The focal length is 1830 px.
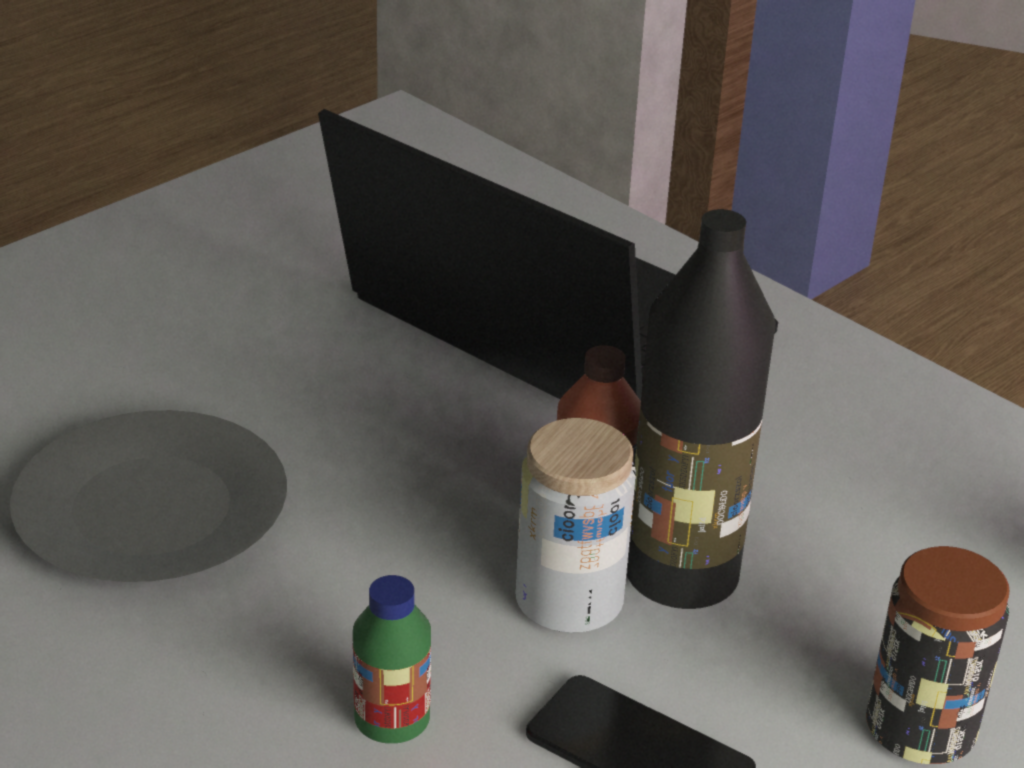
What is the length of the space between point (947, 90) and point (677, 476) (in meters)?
2.86

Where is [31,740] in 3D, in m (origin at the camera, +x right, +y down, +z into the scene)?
(-0.326, 0.242, 1.244)

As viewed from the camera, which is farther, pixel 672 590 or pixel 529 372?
pixel 529 372

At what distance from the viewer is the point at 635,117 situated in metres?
2.52

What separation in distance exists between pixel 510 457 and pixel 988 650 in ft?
1.52

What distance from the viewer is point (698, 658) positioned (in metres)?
1.33

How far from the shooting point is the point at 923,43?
414.4 centimetres

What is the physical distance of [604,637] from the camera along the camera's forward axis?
1.35 metres

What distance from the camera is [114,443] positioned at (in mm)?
1497

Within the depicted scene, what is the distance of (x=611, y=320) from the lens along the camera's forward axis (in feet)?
4.82

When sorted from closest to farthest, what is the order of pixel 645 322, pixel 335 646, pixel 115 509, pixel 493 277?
pixel 335 646 → pixel 115 509 → pixel 493 277 → pixel 645 322

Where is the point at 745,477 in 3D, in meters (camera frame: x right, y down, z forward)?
(0.168, 0.067, 1.321)

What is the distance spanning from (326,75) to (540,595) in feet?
8.96

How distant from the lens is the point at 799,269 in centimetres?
321.8

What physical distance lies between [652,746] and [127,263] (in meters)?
0.77

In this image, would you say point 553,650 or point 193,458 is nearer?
point 553,650

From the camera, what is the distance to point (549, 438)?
130.1cm
